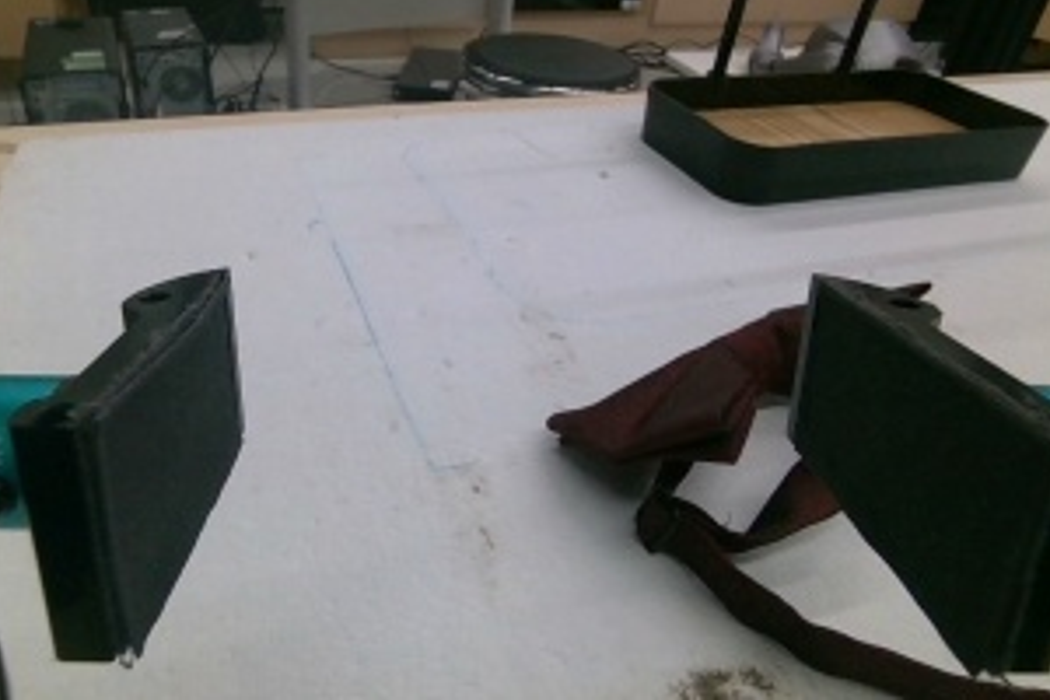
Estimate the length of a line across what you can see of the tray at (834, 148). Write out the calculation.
Real span ≈ 20.3 cm
Opposite edges: (649, 143), (1044, 128)
Span in the image = √((1044 − 649)² + (143 − 128)²) = 395 px
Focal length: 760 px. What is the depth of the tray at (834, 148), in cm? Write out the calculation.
Distance from the camera = focal length × real span / span in the image = 760 × 20.3 / 395 = 39.1 cm
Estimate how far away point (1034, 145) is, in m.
0.397
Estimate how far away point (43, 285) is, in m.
0.272
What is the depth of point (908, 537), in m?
0.082
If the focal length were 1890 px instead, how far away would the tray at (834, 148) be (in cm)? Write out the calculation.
Distance from the camera = focal length × real span / span in the image = 1890 × 20.3 / 395 = 97.1 cm
